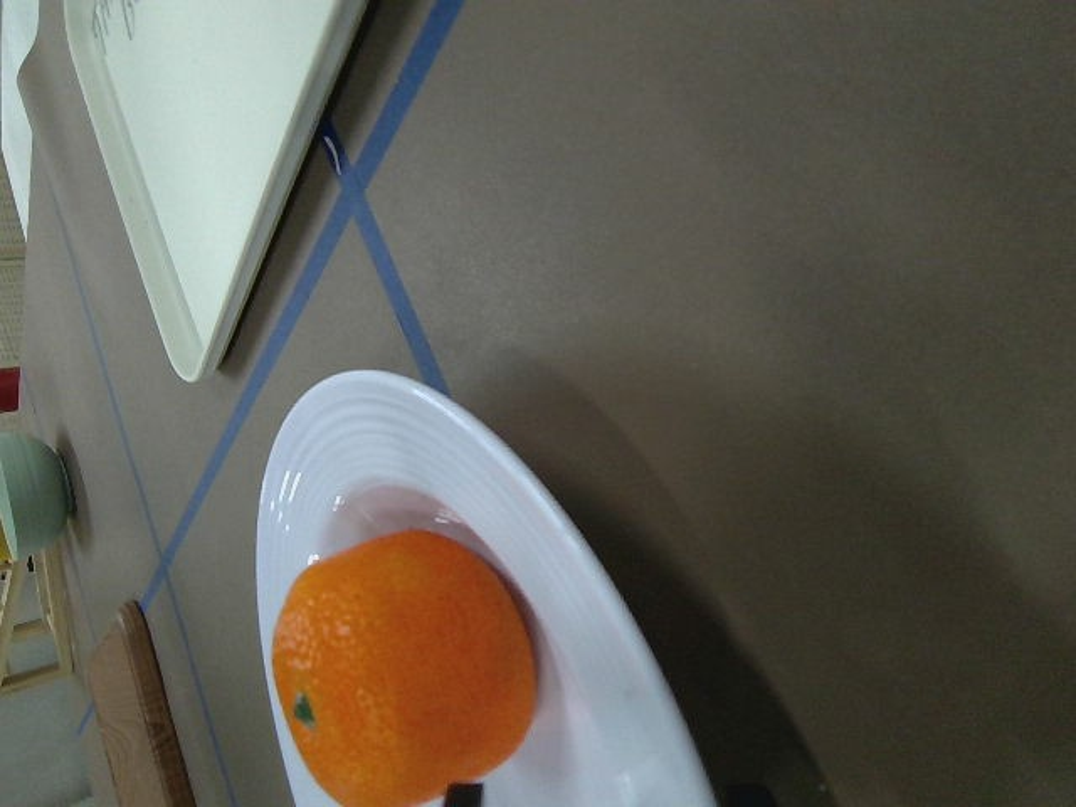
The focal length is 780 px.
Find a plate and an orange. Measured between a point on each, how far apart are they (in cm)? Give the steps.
Plate: pixel (375, 454), depth ≈ 20.2 cm
Orange: pixel (400, 643), depth ≈ 16.9 cm
Gap across the image ≈ 4.1 cm
Depth gap = 20.2 − 16.9 = 3.3 cm
Total distance = √(gap across the image² + depth gap²) = √(4.1² + 3.3²) = 5.3 cm
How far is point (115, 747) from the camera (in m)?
0.74
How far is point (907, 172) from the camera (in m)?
0.12
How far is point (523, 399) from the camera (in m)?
0.20
